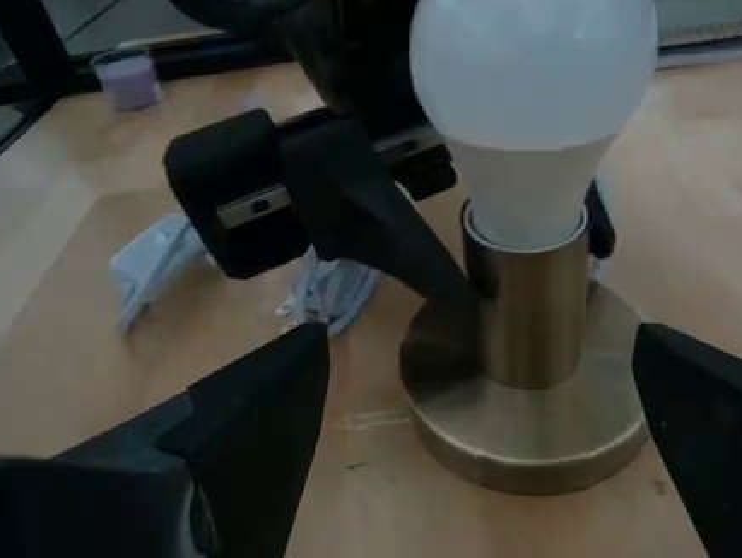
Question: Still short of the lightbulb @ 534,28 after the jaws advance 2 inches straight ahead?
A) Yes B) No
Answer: B) No

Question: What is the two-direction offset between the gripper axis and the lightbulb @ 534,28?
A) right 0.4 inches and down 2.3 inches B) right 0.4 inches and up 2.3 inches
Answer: B) right 0.4 inches and up 2.3 inches

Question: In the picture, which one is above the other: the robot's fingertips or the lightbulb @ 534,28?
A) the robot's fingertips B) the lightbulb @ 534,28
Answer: B) the lightbulb @ 534,28

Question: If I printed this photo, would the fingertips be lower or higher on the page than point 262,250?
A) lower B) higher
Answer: A) lower

